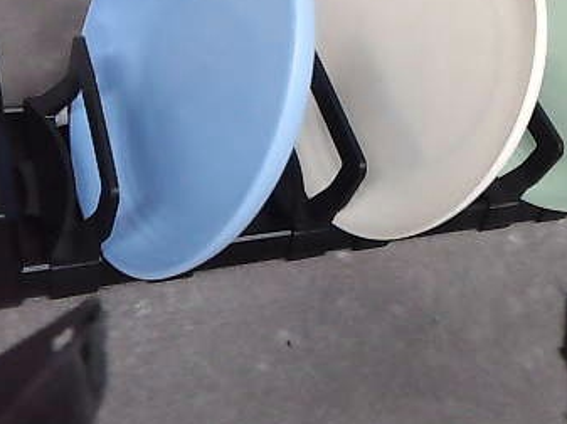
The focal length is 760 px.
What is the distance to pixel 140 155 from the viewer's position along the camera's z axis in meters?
0.43

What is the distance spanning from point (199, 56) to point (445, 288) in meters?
0.21

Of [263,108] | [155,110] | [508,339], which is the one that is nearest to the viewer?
[263,108]

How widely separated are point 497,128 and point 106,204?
19.6 cm

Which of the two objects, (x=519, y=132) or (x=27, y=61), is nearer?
(x=519, y=132)

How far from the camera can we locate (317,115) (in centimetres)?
46.5

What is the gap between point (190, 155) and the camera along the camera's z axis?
15.58 inches

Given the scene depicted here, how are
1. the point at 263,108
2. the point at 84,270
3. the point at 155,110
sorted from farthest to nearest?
the point at 155,110, the point at 84,270, the point at 263,108

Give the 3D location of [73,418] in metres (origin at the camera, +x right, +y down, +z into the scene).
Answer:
(-0.030, 0.029, 0.116)

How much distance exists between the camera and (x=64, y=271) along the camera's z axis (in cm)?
39.4

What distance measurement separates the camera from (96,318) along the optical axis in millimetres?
127

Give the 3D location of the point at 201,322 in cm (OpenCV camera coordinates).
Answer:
(-4.3, 5.8, 42.0)

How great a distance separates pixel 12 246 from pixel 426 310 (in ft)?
0.77

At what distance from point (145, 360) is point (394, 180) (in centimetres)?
16.5

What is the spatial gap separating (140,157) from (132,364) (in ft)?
0.36

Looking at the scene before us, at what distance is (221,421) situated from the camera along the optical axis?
393 millimetres

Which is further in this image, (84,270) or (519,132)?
(84,270)

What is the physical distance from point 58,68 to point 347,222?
0.21m

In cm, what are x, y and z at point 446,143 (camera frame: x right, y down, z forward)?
(9.0, -3.7, 41.4)

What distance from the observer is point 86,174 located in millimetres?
432

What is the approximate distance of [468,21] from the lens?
40.6 centimetres

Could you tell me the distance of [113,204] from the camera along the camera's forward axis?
370 millimetres

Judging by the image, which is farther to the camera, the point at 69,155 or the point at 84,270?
the point at 69,155
